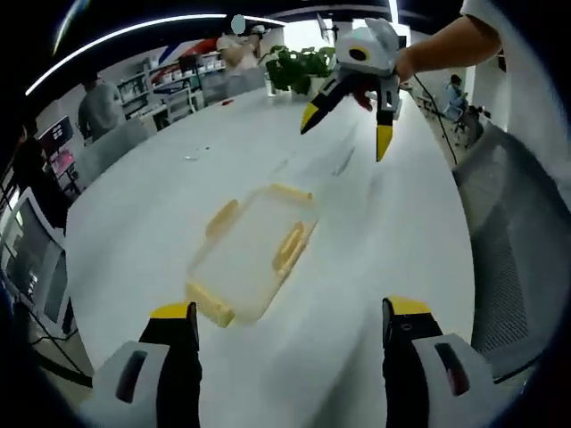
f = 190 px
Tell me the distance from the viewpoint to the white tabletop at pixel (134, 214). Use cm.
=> 30 cm
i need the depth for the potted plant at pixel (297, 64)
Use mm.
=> 593 mm
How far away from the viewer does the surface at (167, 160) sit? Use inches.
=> 18 in
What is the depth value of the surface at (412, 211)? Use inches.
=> 10 in
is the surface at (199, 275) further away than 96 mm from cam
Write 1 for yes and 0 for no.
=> 1
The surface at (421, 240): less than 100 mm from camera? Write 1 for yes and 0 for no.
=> 0
